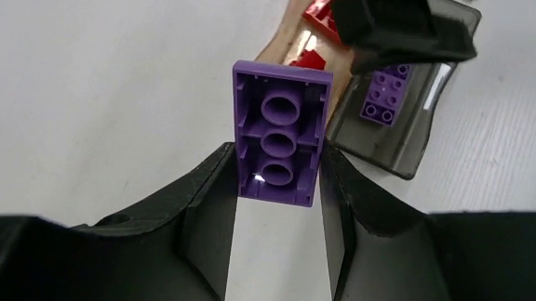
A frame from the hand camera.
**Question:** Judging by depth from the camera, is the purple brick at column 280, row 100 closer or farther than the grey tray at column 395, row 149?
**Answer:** closer

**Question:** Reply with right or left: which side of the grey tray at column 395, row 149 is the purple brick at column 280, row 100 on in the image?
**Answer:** left

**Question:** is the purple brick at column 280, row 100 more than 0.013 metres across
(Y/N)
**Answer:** Y

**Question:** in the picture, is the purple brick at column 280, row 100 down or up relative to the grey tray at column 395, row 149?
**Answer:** up

